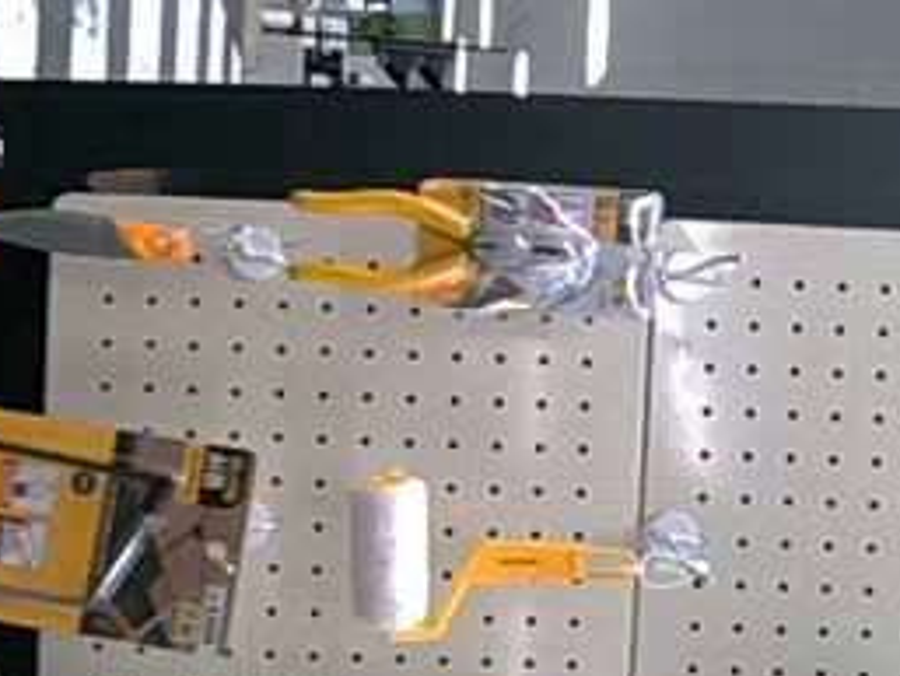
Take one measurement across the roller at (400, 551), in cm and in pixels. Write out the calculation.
Actual size: about 4.1 cm
Opposite edges: (351, 551), (428, 551)
Apparent size = 428 - 351 = 77 px
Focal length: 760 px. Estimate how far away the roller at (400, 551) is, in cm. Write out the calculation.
Distance from the camera = focal length * actual size / apparent size = 760 * 4.1 / 77 = 40.5 cm
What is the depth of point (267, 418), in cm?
50.1
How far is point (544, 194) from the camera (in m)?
0.417
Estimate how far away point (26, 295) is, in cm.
52.6
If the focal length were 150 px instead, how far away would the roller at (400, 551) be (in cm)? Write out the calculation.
Distance from the camera = focal length * actual size / apparent size = 150 * 4.1 / 77 = 8.0 cm
